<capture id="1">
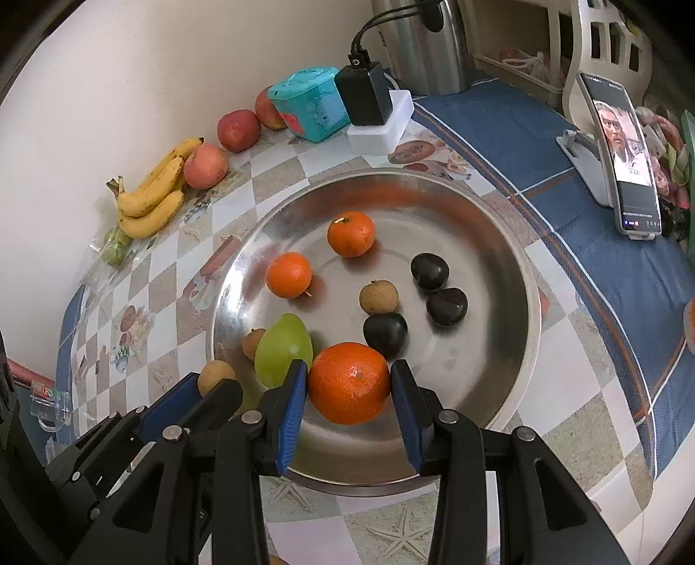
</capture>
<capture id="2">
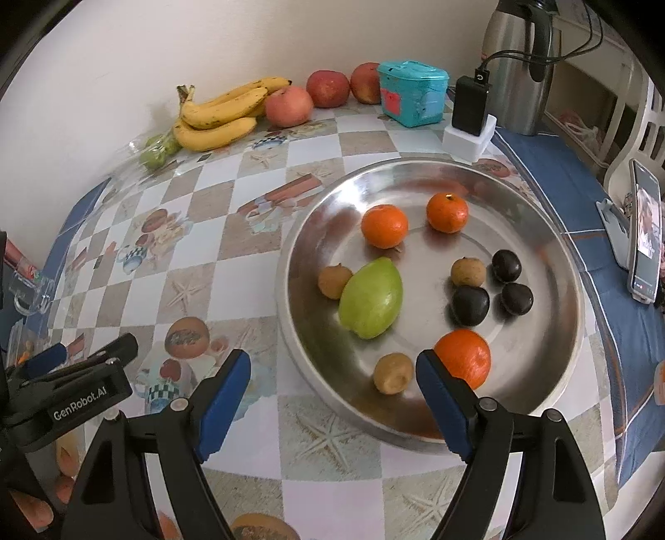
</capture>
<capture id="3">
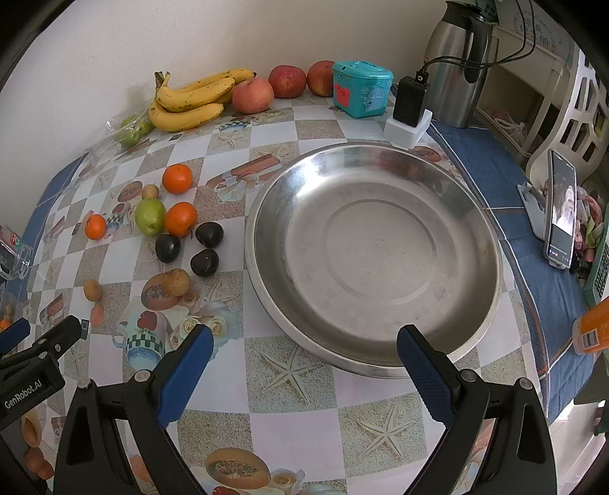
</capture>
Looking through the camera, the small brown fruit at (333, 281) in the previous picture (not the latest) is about 0.176 metres away.
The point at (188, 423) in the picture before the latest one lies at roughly 0.062 metres from the camera.
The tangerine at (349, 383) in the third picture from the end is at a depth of 0.109 metres.
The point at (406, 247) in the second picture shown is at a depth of 0.202 metres.
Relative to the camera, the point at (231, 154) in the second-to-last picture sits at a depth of 0.316 metres.
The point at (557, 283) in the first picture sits 0.150 metres from the camera.
